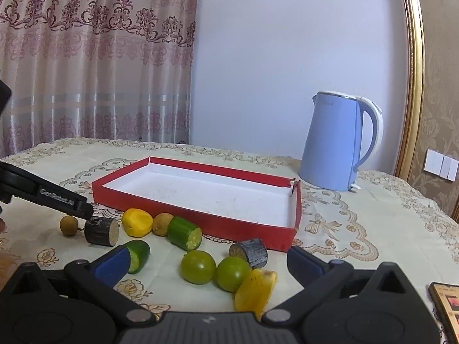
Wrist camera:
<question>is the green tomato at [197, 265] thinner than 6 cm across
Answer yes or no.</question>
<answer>yes</answer>
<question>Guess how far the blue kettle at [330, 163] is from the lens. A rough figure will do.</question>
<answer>51 cm</answer>
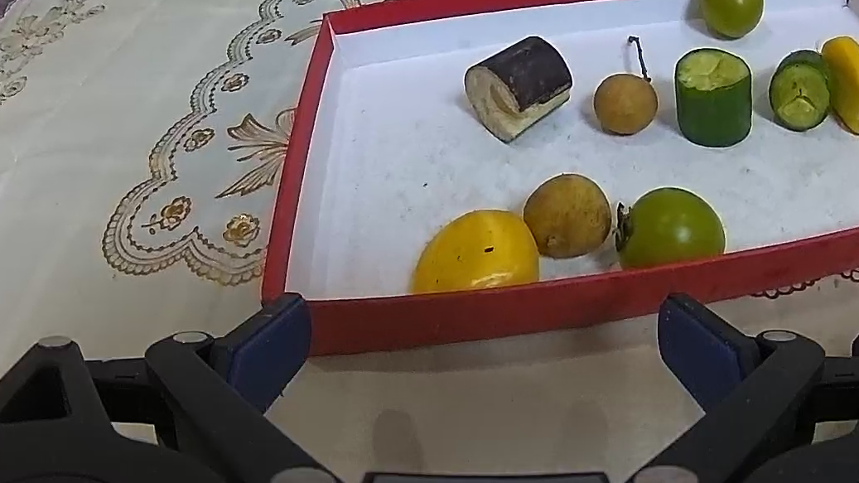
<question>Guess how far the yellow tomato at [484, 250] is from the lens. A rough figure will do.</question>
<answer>20 cm</answer>
